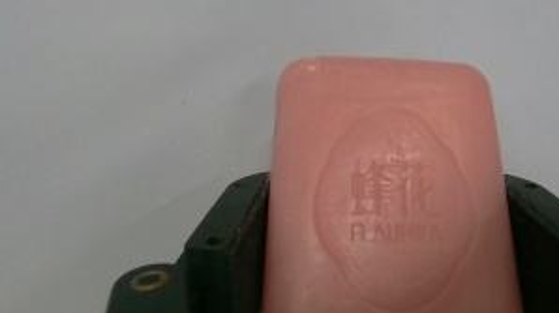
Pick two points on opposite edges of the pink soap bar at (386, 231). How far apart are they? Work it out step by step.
True span ≈ 4.8 cm
Edge pixels: (269, 231), (509, 231)
Span in the image = 509 − 269 = 240 px
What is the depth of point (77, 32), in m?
0.13
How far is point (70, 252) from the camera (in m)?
0.10
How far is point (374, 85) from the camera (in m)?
0.09
